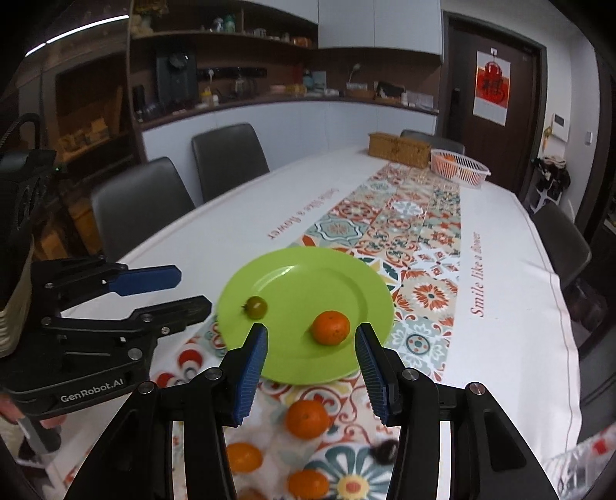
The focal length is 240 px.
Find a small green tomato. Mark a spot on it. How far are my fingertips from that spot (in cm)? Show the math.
Where the fingertips would meet: pixel (313, 330), depth ~ 12.9 cm
Small green tomato: pixel (256, 306), depth ~ 27.7 cm
Ahead = object depth - fingertip depth = 27.7 - 12.9 = 14.8 cm
Right of the fingertips ~ -6.7 cm
Down from the fingertips ~ 1.4 cm
Total distance = sqrt(ahead**2 + right**2 + down**2) = sqrt(14.8**2 + (-6.7)**2 + 1.4**2) = 16.3 cm
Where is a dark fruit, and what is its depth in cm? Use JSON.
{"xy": [385, 450], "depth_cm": 15.4}
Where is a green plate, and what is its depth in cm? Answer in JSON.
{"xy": [308, 277], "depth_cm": 34.4}
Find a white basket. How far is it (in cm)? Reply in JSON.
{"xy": [457, 165], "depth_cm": 67.6}
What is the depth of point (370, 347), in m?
0.10
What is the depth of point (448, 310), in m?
0.30
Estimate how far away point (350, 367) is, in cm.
22.1
